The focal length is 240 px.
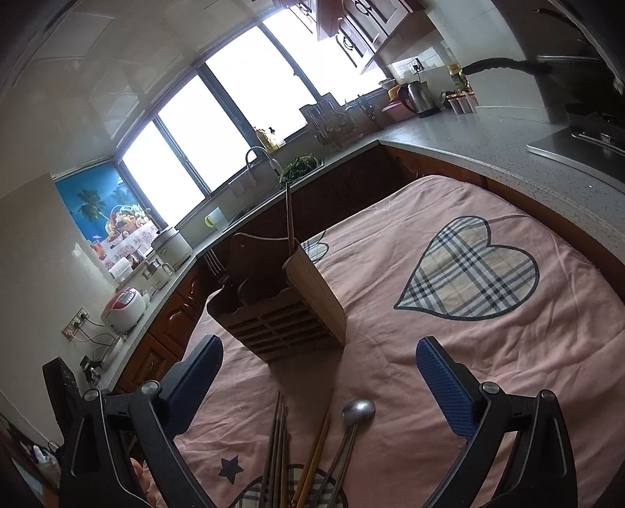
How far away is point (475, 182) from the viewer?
42.7 centimetres

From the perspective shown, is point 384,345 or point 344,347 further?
point 344,347

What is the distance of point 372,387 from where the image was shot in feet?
0.76

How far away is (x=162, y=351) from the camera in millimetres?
1001

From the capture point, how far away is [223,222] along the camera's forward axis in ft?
5.88

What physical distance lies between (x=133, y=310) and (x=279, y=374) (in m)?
1.26

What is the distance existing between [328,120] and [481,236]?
4.877 ft

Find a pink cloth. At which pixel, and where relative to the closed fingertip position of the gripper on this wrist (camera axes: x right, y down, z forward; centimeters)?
[449, 344], offset (13.6, 4.2, 8.5)

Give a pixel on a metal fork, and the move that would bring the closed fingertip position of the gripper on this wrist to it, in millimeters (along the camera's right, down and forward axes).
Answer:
[217,266], offset (-152, -39, 212)

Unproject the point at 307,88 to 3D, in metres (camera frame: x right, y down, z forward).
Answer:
(-0.082, -1.476, 1.569)

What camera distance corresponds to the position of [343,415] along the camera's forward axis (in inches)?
8.53

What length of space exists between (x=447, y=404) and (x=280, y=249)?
0.848 ft

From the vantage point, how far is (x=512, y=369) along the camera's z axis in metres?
0.15

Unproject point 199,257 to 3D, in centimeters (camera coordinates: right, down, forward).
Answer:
(-84.0, -7.5, 156.7)

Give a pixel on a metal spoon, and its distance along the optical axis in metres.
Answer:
(358, 410), 0.213 metres

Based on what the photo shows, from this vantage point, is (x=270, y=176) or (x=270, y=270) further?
(x=270, y=176)

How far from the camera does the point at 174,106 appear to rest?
1.58m

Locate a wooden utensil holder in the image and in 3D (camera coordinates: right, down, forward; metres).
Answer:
[281, 309], at (-0.042, 0.048, 0.277)

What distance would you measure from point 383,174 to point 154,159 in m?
2.18

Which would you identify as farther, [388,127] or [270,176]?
[270,176]

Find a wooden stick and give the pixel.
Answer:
(290, 213)

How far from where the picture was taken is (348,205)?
1.35m
